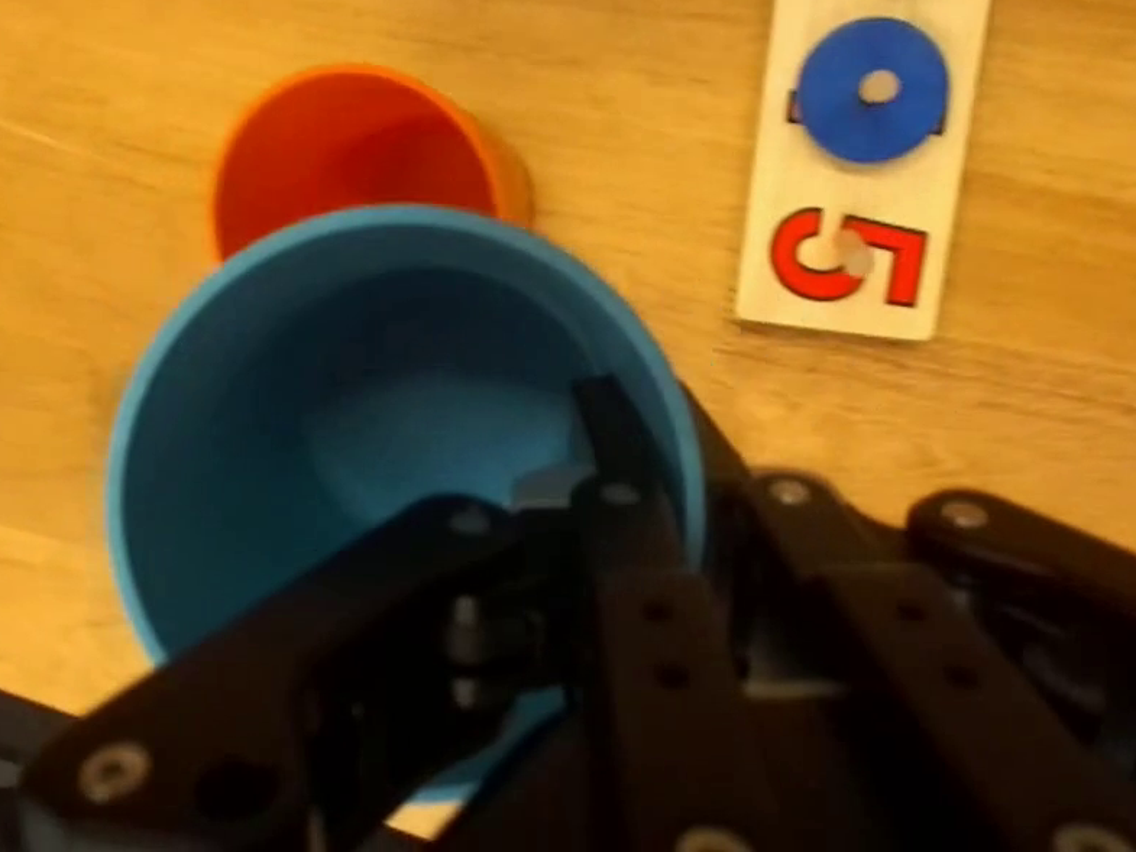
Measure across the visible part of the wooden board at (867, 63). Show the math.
Actual size ≈ 5.5 cm
Edge pixels: (767, 50), (978, 79)
Size in pixels = √((978 − 767)² + (79 − 50)²) = 213 px
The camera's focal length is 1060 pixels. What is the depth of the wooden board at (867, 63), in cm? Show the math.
Depth = focal length × actual size ÷ size in pixels = 1060 × 5.5 ÷ 213 = 27.4 cm
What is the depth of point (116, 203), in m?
0.373
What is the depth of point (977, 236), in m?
0.297
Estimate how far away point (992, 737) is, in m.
0.080
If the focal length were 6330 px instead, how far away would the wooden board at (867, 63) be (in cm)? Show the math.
Depth = focal length × actual size ÷ size in pixels = 6330 × 5.5 ÷ 213 = 163.5 cm
